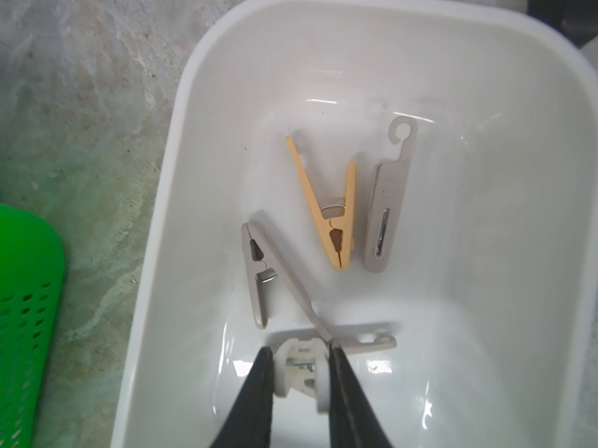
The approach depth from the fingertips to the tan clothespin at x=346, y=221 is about 7.1 centimeters.
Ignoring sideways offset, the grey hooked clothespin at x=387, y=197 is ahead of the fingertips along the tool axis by 6.8 centimeters.
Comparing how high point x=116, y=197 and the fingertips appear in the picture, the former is higher.
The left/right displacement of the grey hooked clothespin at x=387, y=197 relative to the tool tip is 4.2 centimeters right.
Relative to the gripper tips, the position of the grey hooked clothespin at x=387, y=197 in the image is higher.
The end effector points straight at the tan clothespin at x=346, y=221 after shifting 2.1 centimeters right and 1.6 centimeters up.
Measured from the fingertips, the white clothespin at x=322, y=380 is 1.0 centimeters away.
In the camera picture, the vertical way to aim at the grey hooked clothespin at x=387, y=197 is up.
